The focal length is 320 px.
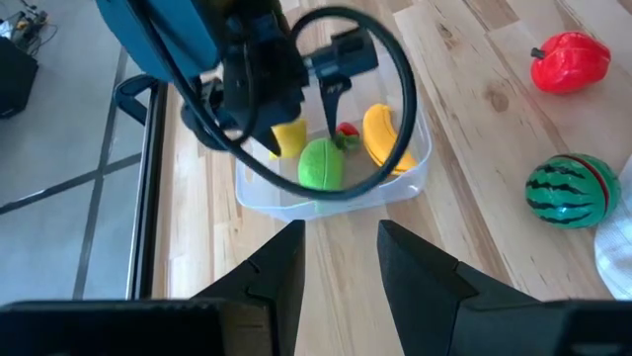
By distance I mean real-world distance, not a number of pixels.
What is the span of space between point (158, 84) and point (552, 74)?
0.589 m

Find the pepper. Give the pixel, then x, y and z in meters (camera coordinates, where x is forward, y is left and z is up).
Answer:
(570, 62), at (0.297, -0.236, 0.111)

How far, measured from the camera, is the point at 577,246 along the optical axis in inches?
10.60

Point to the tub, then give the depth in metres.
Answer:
(372, 201), 0.345 metres

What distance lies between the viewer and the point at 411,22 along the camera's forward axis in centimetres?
44.4

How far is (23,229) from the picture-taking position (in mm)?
2073

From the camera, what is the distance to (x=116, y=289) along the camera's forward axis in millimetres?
1595

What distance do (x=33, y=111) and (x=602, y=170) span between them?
369.2 cm

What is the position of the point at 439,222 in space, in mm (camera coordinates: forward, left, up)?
(317, -120, -41)

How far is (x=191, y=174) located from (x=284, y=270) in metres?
0.429

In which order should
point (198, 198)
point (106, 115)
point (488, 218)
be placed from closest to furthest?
point (488, 218) < point (198, 198) < point (106, 115)

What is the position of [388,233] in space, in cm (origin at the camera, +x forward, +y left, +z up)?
(9.5, -2.1, -1.6)

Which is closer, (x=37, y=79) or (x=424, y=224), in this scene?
(x=424, y=224)

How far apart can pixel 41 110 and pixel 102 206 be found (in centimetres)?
149.4

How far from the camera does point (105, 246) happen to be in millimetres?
1751

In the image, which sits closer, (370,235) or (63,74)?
(370,235)

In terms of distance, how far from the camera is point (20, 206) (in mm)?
2191

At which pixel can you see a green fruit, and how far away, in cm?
(320, 164), 35.2 cm

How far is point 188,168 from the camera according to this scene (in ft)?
1.532

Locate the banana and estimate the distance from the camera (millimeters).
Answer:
(384, 138), 343 millimeters

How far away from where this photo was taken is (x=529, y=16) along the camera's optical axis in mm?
381
